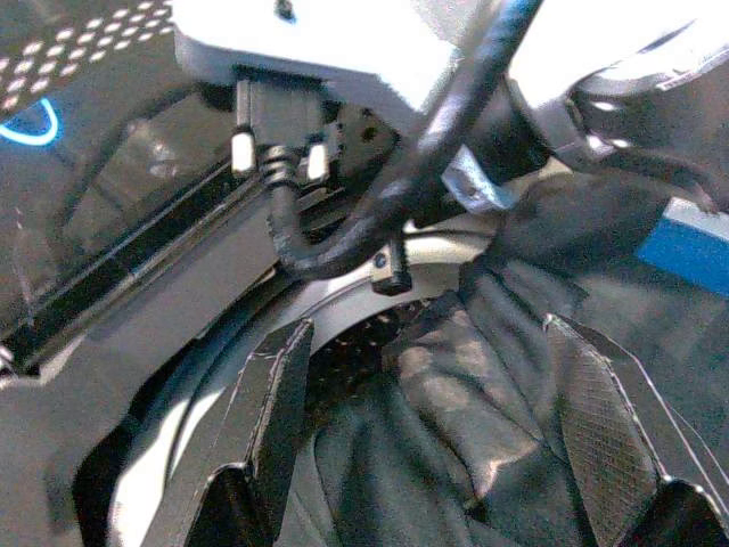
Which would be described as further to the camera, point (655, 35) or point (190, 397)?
point (190, 397)

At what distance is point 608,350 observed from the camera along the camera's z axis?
0.290ft

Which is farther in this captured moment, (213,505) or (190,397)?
(190,397)

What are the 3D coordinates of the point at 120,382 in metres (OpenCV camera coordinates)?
(-0.197, 0.089, 0.367)

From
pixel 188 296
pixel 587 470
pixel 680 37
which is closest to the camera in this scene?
pixel 587 470

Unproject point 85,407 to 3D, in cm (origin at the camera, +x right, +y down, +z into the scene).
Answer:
(-21.3, 10.3, 34.7)

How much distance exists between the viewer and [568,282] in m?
0.20

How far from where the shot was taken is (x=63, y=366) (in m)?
0.33

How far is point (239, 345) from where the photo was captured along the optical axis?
458 mm

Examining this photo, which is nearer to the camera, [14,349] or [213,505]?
[213,505]

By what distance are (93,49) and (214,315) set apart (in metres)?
0.23

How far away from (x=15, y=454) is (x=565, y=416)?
359 millimetres

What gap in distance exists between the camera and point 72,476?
33.3 cm

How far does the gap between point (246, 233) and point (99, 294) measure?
0.13 metres

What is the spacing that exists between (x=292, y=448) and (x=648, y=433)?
2.39 inches

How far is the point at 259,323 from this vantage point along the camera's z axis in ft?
1.53

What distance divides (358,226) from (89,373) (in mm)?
347

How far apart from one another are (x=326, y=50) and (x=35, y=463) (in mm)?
356

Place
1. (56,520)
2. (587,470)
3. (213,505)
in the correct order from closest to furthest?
(213,505), (587,470), (56,520)

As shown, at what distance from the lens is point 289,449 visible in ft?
0.28

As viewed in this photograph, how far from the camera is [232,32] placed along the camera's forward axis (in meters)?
0.09

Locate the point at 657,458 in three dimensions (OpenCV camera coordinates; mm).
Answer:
(43, 28, 67)

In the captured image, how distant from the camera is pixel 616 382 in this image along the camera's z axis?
0.258 ft
